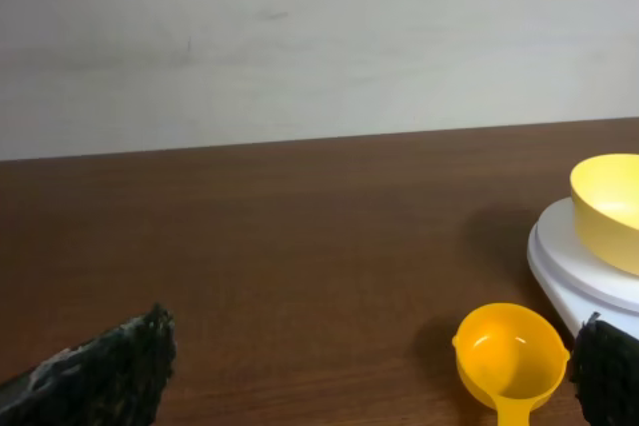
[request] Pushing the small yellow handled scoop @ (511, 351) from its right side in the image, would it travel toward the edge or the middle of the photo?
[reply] the middle
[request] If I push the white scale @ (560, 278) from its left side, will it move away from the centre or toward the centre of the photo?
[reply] away from the centre
